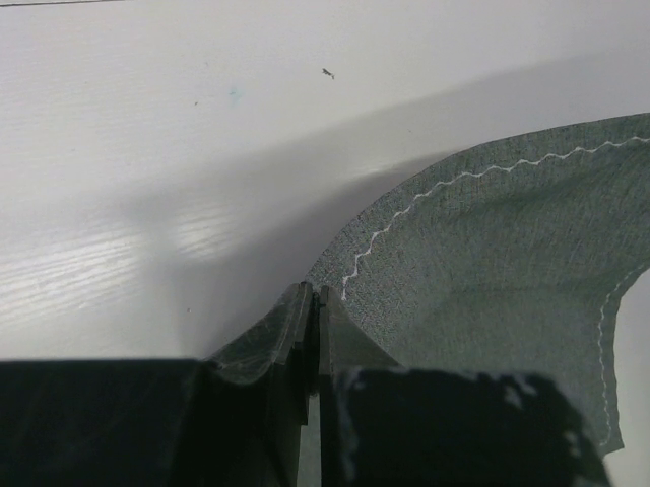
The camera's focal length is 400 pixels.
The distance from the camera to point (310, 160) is 33.3 cm.
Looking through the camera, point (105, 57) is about 27.2 cm away.
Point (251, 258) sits 31.7 cm from the camera.
